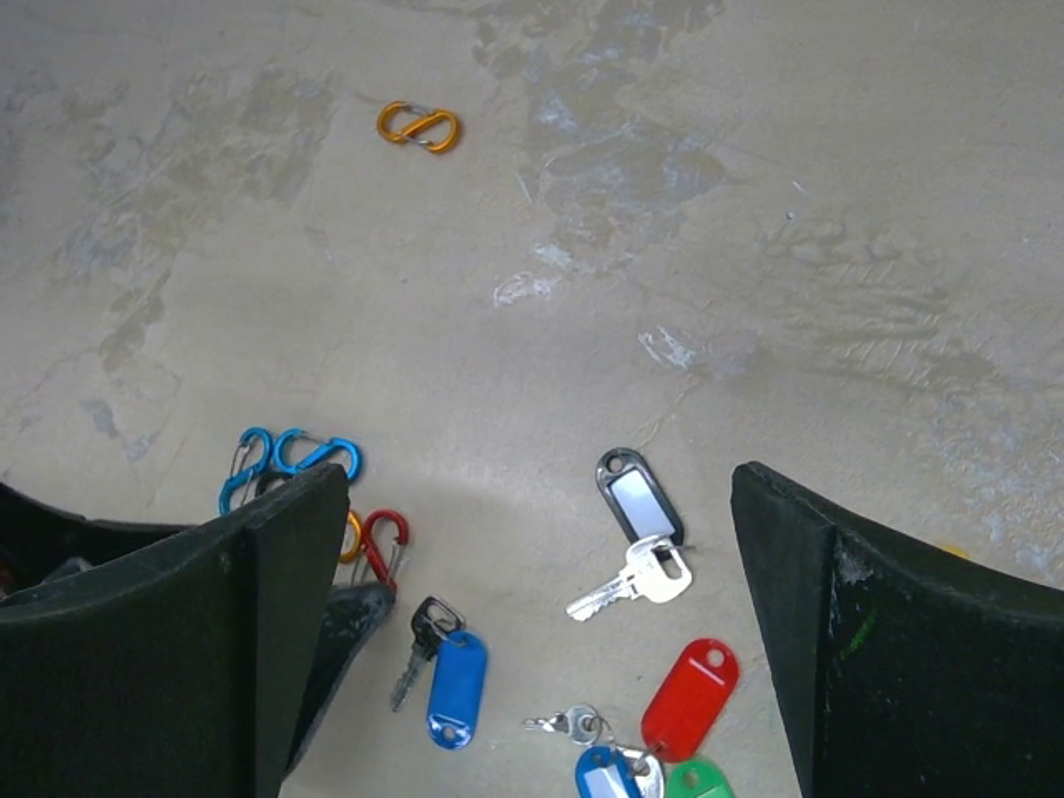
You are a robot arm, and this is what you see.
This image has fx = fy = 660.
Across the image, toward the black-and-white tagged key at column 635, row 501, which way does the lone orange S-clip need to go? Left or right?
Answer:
right
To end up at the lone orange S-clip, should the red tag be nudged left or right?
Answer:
left
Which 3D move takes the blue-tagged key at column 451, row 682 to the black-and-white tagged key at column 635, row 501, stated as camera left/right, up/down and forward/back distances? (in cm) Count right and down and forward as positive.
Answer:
+7.6, -7.8, -1.1
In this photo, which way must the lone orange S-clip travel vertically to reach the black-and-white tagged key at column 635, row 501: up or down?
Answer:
down
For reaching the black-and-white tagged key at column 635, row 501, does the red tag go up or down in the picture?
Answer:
up
